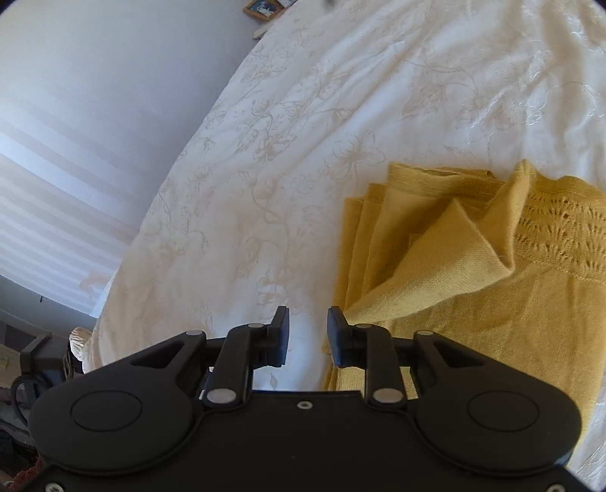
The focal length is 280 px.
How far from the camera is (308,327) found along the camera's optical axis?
25.2 cm

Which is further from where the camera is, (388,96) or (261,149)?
(261,149)

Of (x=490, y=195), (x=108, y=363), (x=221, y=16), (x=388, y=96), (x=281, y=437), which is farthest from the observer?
(x=221, y=16)

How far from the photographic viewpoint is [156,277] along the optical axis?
0.461m

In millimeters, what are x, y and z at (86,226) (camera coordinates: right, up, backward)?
(-1040, 106, -1031)

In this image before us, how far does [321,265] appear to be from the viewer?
0.883ft

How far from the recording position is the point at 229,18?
116.5 cm

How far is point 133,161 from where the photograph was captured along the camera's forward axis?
105.8 centimetres

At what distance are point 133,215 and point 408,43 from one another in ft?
4.143

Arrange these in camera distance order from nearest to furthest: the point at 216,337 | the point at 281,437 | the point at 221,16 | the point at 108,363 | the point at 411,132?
the point at 281,437, the point at 411,132, the point at 216,337, the point at 108,363, the point at 221,16

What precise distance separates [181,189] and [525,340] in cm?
57.2

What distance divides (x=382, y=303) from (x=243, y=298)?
0.640ft

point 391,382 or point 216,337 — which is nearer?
point 391,382

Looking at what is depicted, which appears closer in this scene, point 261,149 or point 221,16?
point 261,149

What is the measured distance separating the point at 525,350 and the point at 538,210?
99 mm

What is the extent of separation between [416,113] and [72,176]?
50.70 inches

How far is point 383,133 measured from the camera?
0.276m

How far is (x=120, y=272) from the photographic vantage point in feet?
1.686

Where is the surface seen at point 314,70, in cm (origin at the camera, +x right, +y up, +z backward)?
(1.4, 31.1, -42.0)

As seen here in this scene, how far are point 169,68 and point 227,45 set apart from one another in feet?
1.258

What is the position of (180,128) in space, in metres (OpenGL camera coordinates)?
(-0.609, 0.585, -1.184)

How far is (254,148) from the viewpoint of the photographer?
0.432 m

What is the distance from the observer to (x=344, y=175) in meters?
0.290
